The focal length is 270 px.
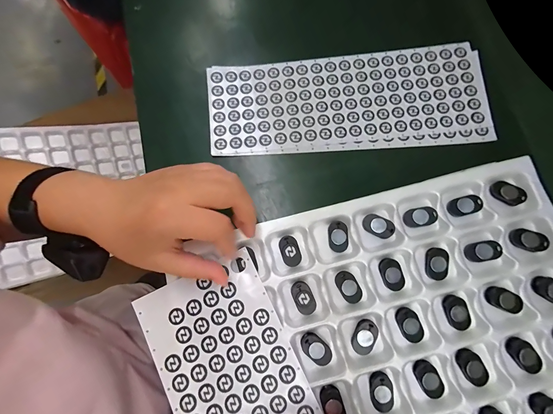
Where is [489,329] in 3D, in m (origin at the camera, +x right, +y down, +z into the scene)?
(0.180, 0.103, 0.228)

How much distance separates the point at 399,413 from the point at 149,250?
0.785ft

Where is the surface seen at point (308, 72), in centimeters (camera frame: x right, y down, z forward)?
(3.7, -15.6, 31.2)

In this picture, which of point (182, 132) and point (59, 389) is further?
point (182, 132)

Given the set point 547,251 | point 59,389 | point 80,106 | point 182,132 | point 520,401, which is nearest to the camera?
point 59,389

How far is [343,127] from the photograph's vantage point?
0.30m

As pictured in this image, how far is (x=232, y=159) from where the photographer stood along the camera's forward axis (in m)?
0.30

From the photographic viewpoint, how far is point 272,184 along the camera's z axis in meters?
0.29

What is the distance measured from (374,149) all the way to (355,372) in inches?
8.49

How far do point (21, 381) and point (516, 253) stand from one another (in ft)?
1.29

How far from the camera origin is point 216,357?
0.755ft

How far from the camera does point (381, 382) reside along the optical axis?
0.23 metres

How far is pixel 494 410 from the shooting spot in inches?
8.58

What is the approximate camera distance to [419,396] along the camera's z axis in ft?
0.76

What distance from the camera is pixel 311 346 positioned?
23.4 centimetres

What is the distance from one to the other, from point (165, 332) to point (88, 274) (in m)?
0.09

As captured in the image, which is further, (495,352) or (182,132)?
(182,132)

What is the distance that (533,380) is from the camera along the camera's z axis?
22.2 centimetres

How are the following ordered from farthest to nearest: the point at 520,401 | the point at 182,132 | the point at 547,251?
the point at 182,132
the point at 547,251
the point at 520,401

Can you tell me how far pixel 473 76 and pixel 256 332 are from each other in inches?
13.92

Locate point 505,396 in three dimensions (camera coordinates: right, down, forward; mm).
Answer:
(184, 153, 217)

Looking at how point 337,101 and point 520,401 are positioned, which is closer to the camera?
point 520,401

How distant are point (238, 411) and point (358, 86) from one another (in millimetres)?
340
